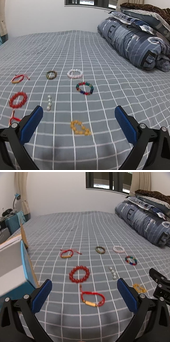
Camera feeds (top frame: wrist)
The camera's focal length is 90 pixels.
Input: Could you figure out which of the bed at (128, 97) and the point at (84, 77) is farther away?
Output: Looks like the point at (84, 77).
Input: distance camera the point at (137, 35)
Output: 44.4 cm, roughly.
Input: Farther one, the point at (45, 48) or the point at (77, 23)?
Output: The point at (77, 23), by depth.
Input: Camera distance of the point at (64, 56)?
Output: I'd say 57.2 cm.
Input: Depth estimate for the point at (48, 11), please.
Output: Around 78.8 cm.
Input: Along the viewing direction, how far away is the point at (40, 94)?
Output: That's 28.7 cm.
